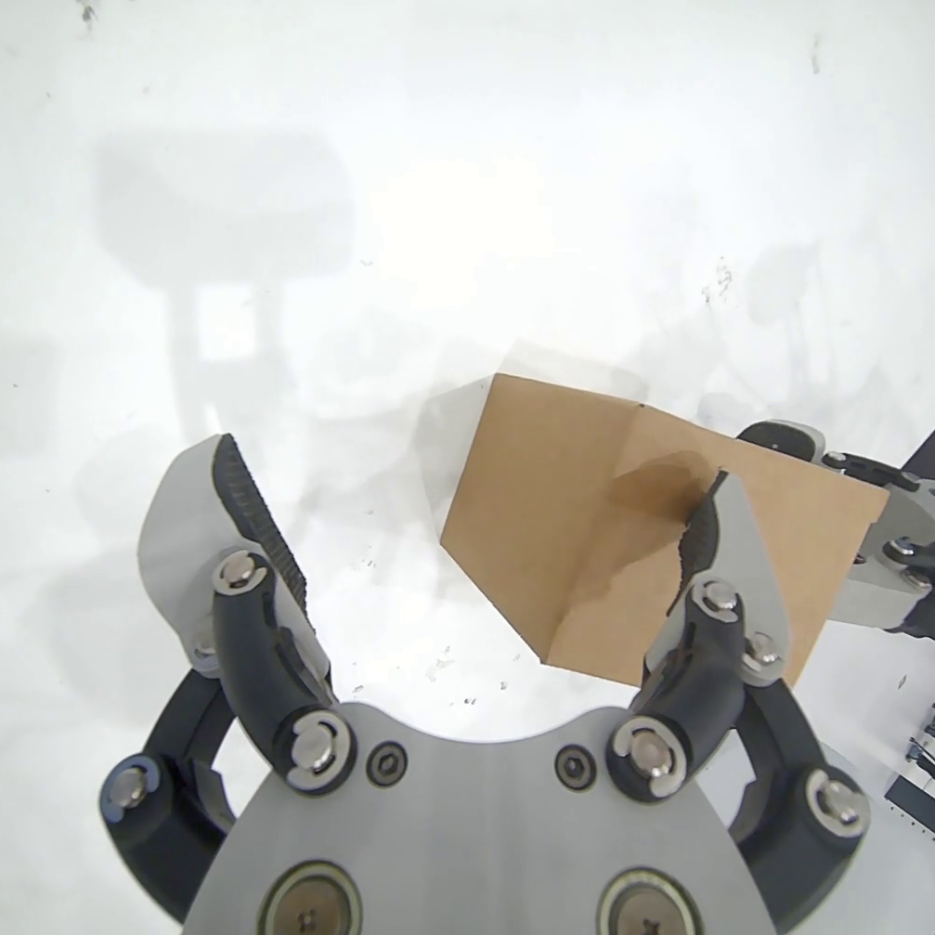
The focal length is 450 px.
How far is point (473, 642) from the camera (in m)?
0.225
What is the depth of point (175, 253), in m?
0.127
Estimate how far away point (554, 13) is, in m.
0.156
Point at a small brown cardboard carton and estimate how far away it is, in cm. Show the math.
Pixel: (577, 494)
Endpoints: (609, 679), (694, 424)
Span in pixels = √((694 - 609)² + (679 - 424)²) = 269 px
Physical span ≈ 8.2 cm
Depth = focal length · physical span / span in pixels = 450 · 8.2 / 269 = 13.7 cm
